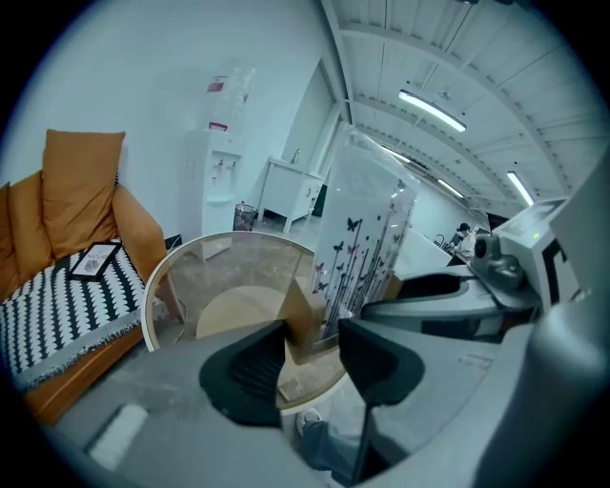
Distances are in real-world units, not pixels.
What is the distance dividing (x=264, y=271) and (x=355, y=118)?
4.426 m

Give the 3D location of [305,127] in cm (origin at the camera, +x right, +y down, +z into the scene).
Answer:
(-2.5, -185.0, 185.6)

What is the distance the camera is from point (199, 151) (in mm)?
573

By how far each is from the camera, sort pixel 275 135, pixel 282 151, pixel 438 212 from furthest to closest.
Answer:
pixel 438 212 > pixel 282 151 > pixel 275 135

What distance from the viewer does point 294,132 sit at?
66.37 inches

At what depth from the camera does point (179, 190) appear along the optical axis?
2.307ft

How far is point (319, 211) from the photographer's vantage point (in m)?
2.792

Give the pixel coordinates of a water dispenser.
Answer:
(224,143)

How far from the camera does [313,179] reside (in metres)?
1.683

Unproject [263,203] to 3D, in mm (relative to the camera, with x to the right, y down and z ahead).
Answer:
(-529, -519, 1665)

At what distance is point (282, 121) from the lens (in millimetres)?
1260

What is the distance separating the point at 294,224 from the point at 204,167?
1.472m

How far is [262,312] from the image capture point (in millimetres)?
541

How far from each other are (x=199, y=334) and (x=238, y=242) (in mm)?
363

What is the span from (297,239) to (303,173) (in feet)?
2.410

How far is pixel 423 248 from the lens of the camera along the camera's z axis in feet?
7.309

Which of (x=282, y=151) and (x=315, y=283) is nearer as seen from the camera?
(x=315, y=283)

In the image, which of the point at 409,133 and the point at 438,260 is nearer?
the point at 438,260
